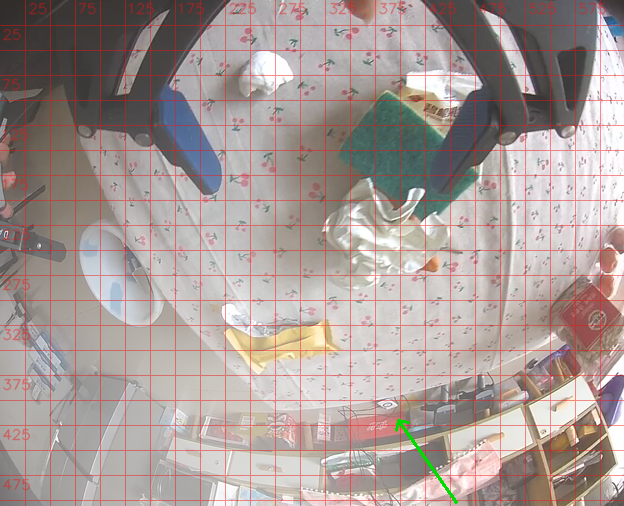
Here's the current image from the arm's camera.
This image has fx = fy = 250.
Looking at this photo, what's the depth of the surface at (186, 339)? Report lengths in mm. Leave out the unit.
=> 819
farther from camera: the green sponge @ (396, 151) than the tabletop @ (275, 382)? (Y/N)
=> N.
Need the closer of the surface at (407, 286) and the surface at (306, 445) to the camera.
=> surface at (407, 286)
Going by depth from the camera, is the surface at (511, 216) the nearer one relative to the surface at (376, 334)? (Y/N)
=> Y.
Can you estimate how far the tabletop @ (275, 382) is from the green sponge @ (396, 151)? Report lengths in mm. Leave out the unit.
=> 342
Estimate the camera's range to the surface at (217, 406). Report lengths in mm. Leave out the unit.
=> 1088
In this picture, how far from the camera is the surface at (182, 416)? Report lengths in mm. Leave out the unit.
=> 1232
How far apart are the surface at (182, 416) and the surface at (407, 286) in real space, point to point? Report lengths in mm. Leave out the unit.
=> 1738
